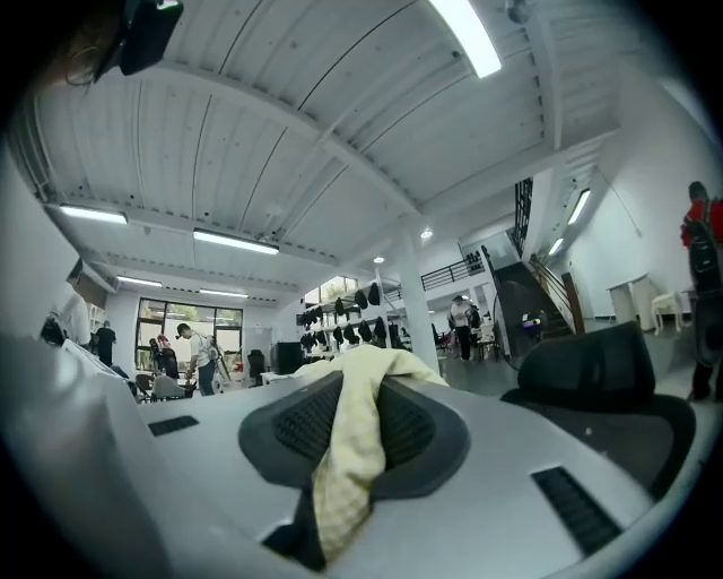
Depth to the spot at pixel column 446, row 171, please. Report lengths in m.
Approx. 1.645 meters
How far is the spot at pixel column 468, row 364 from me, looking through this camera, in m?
Approx. 3.020 meters
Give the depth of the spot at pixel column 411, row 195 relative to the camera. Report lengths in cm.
Approx. 201.8 centimeters
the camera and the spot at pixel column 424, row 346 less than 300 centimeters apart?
Yes
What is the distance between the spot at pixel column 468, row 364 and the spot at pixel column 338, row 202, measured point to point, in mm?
Approx. 3817 millimeters
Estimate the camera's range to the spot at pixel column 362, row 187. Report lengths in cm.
Approx. 183.5 centimeters
